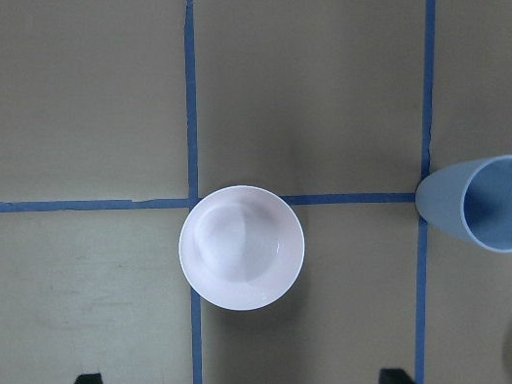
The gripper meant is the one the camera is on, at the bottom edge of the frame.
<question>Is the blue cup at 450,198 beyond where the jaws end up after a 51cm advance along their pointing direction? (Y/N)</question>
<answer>N.</answer>
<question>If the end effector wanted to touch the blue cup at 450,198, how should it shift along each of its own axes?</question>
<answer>Move 19.5cm to the right, 5.0cm up and 23.1cm forward.</answer>
